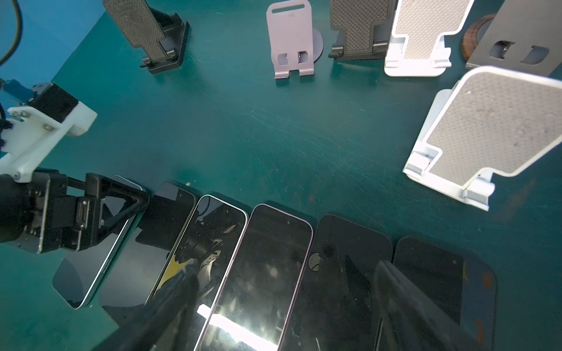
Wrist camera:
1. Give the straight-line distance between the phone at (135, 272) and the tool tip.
23.7 cm
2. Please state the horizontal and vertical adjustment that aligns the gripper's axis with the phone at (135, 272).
left 17.4 cm, down 13.0 cm
